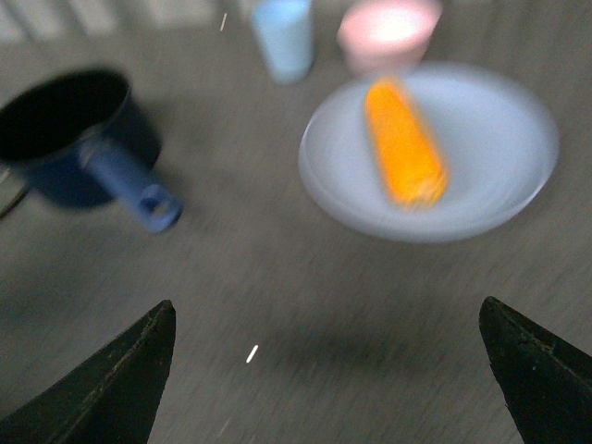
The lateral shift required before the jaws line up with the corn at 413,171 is 9 centimetres to the right.
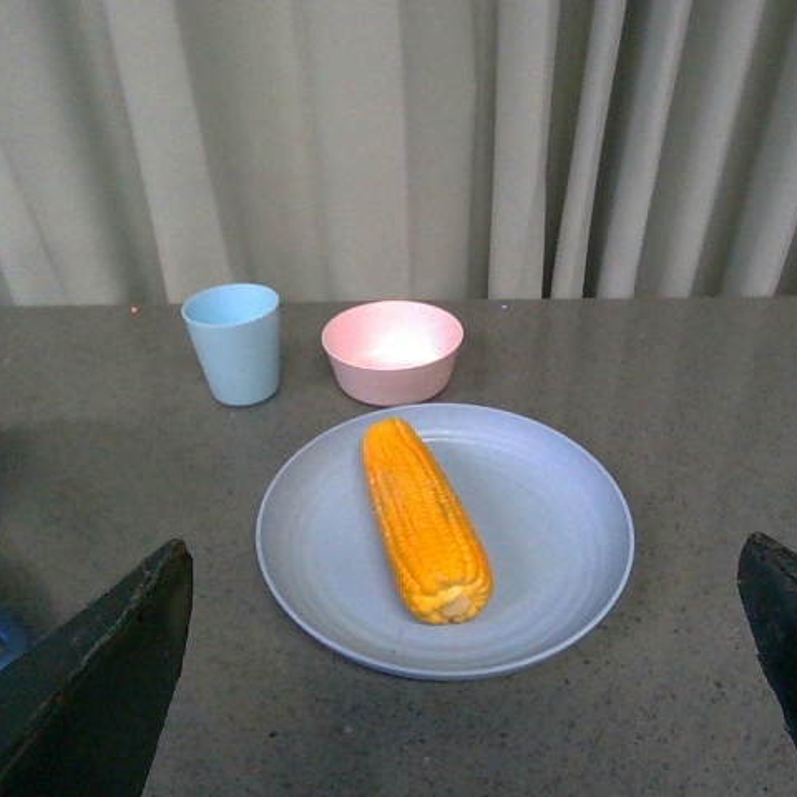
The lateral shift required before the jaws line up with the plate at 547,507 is 8 centimetres to the right.
